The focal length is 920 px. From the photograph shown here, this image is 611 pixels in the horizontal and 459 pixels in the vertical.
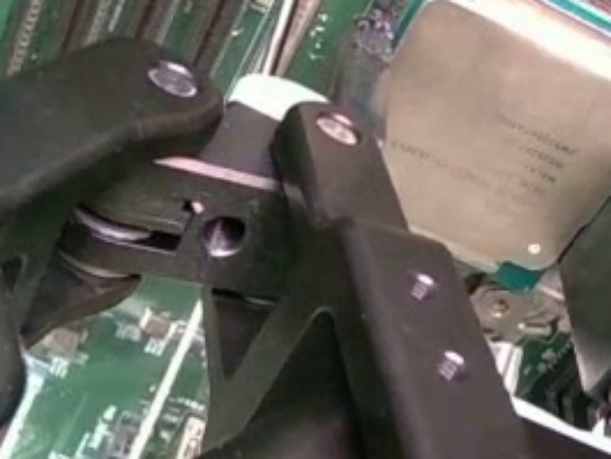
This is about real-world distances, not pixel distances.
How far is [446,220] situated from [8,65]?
0.255 ft

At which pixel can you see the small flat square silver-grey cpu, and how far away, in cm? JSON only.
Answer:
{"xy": [519, 102], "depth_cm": 13.9}

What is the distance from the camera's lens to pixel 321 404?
80mm

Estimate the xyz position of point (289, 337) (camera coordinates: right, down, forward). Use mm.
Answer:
(-1, 11, 99)

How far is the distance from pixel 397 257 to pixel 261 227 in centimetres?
2.6

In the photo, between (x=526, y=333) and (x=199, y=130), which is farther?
(x=526, y=333)

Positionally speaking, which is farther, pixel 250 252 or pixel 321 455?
pixel 250 252

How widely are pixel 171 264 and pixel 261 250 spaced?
1.1 cm

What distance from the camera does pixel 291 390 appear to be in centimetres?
8.9

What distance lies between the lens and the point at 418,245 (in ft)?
0.303

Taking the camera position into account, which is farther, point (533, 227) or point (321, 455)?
point (533, 227)

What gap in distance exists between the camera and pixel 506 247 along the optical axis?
15.5 centimetres

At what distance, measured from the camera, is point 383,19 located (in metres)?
0.144

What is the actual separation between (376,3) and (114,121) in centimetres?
6.4

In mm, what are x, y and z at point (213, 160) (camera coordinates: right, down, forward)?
(-11, -8, 110)

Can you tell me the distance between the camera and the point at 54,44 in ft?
0.513

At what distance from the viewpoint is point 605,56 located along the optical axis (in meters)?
0.136

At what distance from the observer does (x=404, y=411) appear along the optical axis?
7.2cm
